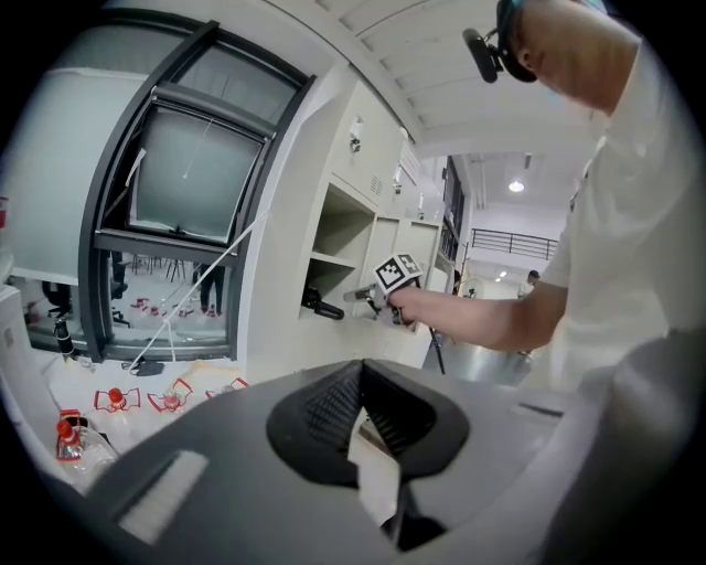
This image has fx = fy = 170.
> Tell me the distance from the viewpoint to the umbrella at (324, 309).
Approximately 588 millimeters.
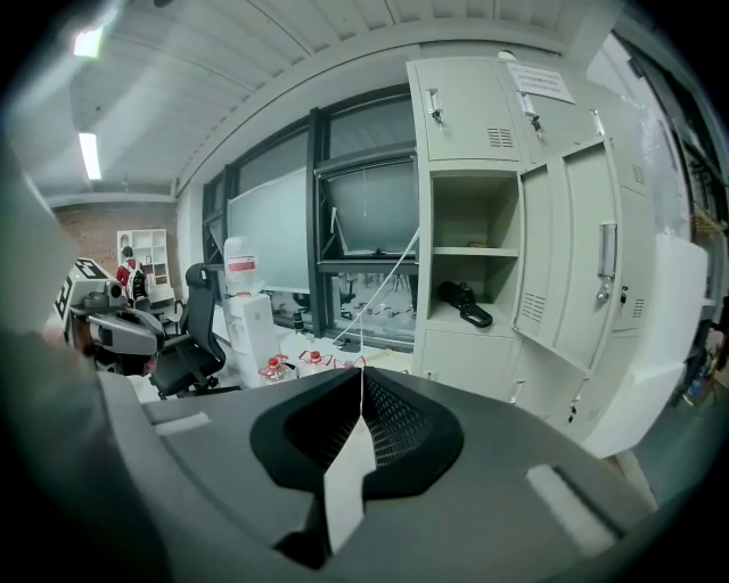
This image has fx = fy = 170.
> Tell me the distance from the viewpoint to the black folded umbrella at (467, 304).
Approximately 505 millimeters.
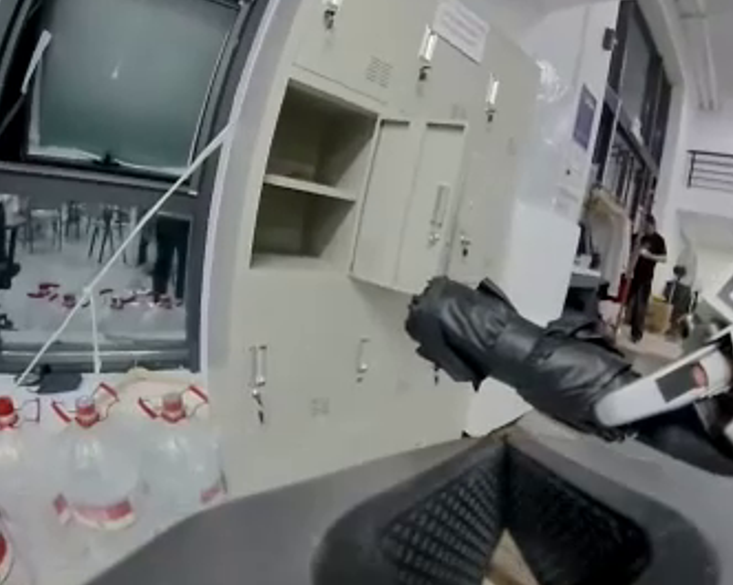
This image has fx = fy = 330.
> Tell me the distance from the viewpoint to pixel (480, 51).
Approximately 862 millimeters.
